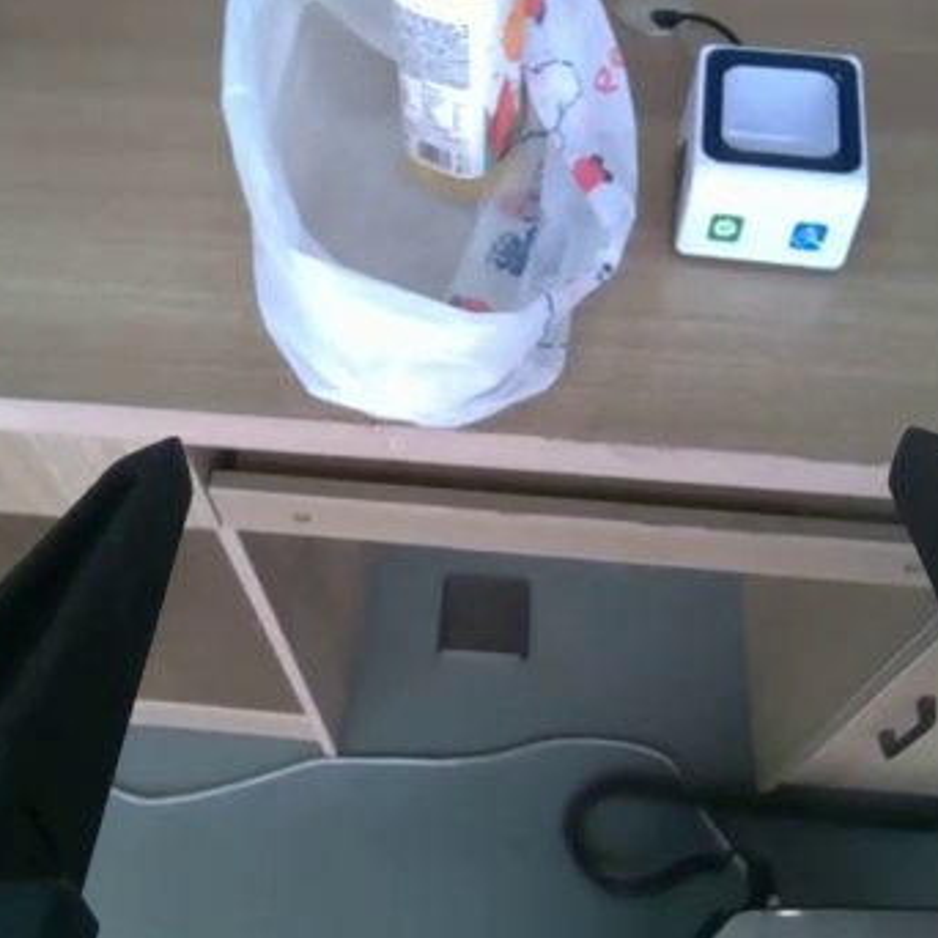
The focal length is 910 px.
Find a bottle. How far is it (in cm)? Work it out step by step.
Location: (456, 102)
Opposite edges: (401, 97), (522, 97)
Apparent size = 522 - 401 = 121 px
Physical size ≈ 7.0 cm
Depth = focal length * physical size / apparent size = 910 * 7.0 / 121 = 52.6 cm
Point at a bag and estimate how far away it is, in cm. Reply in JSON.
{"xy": [418, 259], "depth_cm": 51.8}
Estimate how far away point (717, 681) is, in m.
1.138
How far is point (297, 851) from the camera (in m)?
1.032
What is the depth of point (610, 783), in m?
1.071
